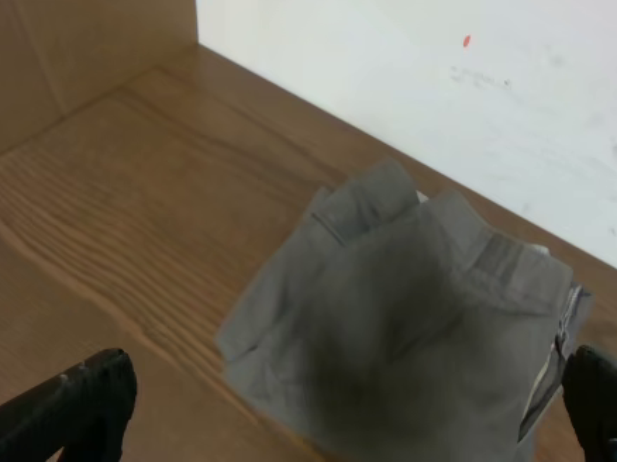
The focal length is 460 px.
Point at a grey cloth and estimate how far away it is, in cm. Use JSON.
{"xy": [396, 335], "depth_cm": 37.8}
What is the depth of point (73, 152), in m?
0.489
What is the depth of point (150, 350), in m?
0.376
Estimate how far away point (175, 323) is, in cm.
39.3
